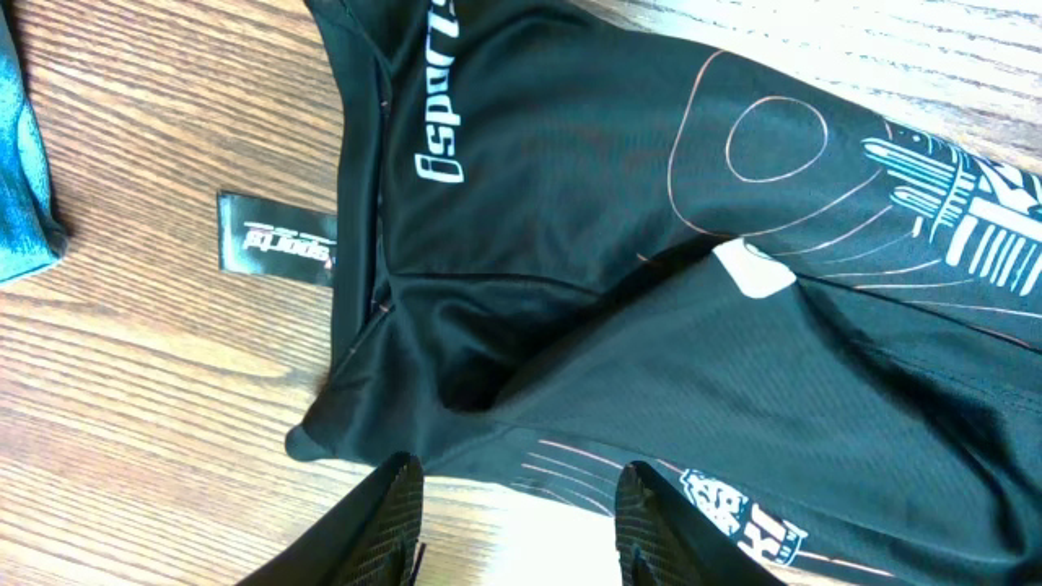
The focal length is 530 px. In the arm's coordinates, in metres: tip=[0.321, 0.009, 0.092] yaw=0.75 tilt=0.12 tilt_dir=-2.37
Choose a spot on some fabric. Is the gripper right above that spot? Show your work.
Fabric: pixel (689, 274)
Where the gripper would land: (554, 271)
Error right in the image ≈ 0.044 m
Error up in the image ≈ 0.004 m
Image right, in the arm's axes = (cos(yaw), sin(yaw)) = (cos(0.75), sin(0.75)) = (0.732, 0.682)
Image up, in the arm's axes = (-sin(yaw), cos(yaw)) = (-0.682, 0.732)
Move = error right × image right + error up × image up = 0.044 × (0.732, 0.682) + 0.004 × (-0.682, 0.732) = (0.029, 0.033) m
Target = tip + move = (0.321, 0.009) + (0.029, 0.033) = (0.350, 0.042) m
Length of the move = √(0.029² + 0.033²) = 0.044 m
Lined up (within 0.02 m)? 0.044 ≥ 0.02, so no
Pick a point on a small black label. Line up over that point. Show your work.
Small black label: pixel (277, 236)
Where the gripper would land: (554, 271)
Error right in the image ≈ -0.101 m
Error up in the image ≈ 0.006 m
Image right, in the arm's axes = (cos(yaw), sin(yaw)) = (cos(0.75), sin(0.75)) = (0.732, 0.682)
Image up, in the arm's axes = (-sin(yaw), cos(yaw)) = (-0.682, 0.732)
Move = error right × image right + error up × image up = -0.101 × (0.732, 0.682) + 0.006 × (-0.682, 0.732) = (-0.078, -0.064) m
Target = tip + move = (0.321, 0.009) + (-0.078, -0.064) = (0.243, -0.055) m
Length of the move = √((-0.078)² + (-0.064)²) = 0.101 m
Lined up already (within 0.02 m)? 0.101 ≥ 0.02, so no
